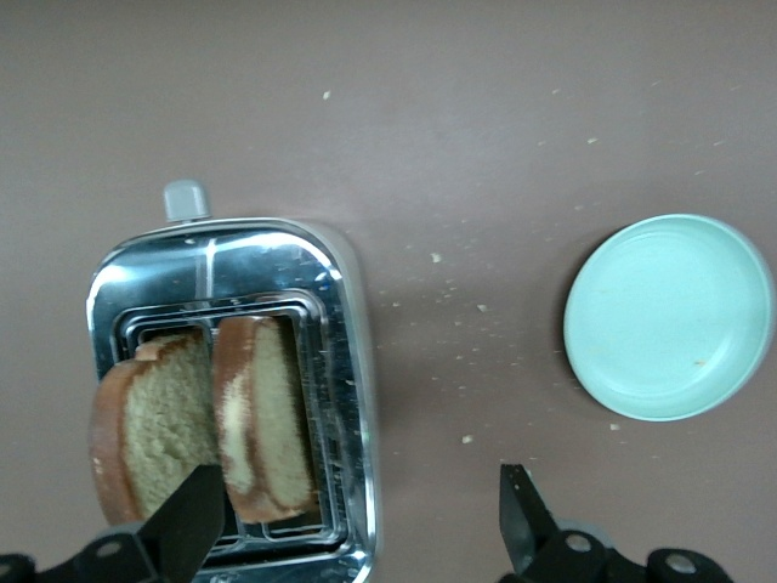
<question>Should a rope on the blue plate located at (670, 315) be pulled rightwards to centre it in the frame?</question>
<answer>no</answer>
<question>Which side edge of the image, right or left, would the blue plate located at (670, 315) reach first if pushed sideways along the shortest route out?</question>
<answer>right</answer>
